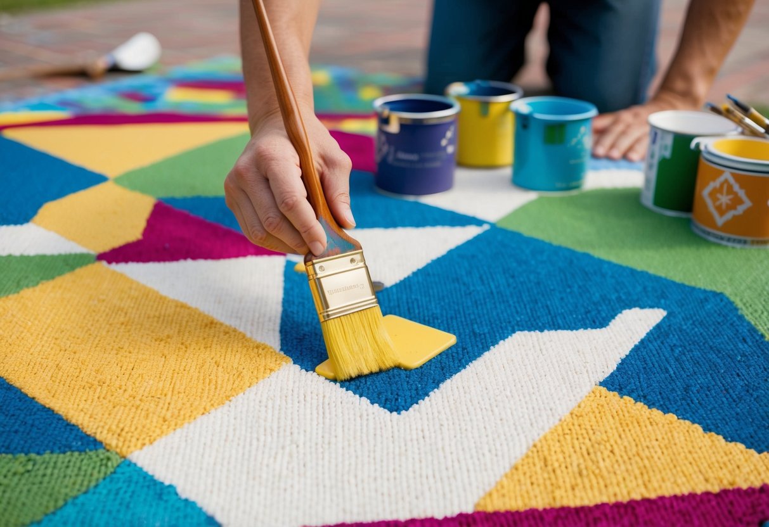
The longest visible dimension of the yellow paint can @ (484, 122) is 0.097m.
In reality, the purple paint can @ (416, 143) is 0.084m wide.
